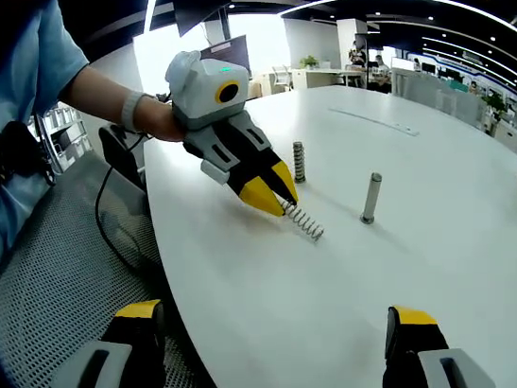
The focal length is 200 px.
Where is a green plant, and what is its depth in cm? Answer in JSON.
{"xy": [310, 61], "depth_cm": 351.8}
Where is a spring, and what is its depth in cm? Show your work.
Pixel: (295, 214)
Opposite edges: (282, 201), (320, 236)
Size in the image = sqrt((320 - 282)**2 + (236 - 201)**2) = 52 px
True size ~ 5.5 cm
Depth = focal length * true size / size in the image = 200 * 5.5 / 52 = 21.2 cm
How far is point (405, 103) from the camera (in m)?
0.682
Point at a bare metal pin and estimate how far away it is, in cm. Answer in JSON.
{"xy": [367, 217], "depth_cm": 20.6}
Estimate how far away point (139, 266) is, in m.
0.209
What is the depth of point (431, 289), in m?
0.134
